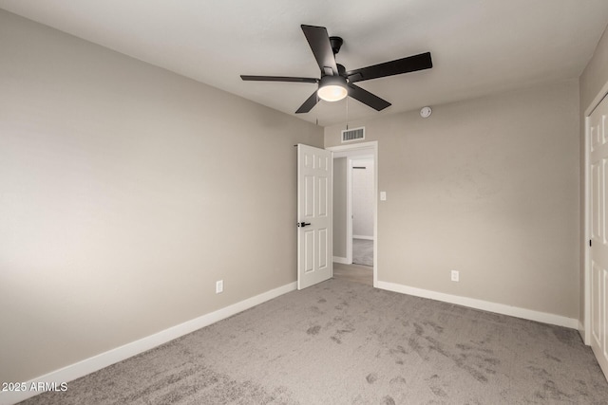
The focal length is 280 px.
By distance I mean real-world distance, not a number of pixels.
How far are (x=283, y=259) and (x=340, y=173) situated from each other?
2.77 metres

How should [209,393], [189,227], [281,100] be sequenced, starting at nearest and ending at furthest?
1. [209,393]
2. [189,227]
3. [281,100]

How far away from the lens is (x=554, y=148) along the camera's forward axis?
2.92 metres

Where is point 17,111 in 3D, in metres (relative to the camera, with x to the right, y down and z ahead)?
(-1.88, -0.60, 1.87)

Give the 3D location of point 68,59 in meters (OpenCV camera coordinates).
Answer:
(-1.72, -1.05, 2.08)

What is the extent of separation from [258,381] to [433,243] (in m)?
2.70

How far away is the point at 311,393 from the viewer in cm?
191

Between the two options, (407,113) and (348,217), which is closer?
(407,113)

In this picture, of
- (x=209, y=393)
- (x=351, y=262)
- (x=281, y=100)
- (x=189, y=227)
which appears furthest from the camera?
(x=351, y=262)

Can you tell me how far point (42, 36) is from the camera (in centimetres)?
196

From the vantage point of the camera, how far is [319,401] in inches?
71.9

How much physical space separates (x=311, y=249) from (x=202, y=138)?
87.0 inches

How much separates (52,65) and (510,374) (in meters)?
4.00

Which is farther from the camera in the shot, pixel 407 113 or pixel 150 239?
pixel 407 113

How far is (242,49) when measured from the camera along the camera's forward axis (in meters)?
2.29

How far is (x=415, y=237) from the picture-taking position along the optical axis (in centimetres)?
381

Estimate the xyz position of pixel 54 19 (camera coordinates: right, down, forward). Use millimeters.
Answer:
(-1686, -1240, 1917)

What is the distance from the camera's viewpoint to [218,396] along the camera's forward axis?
187 cm

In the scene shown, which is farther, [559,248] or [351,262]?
[351,262]

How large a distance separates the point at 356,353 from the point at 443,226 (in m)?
2.04

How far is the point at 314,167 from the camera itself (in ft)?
14.0

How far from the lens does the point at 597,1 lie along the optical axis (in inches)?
67.2

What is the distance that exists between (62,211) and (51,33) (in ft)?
4.13
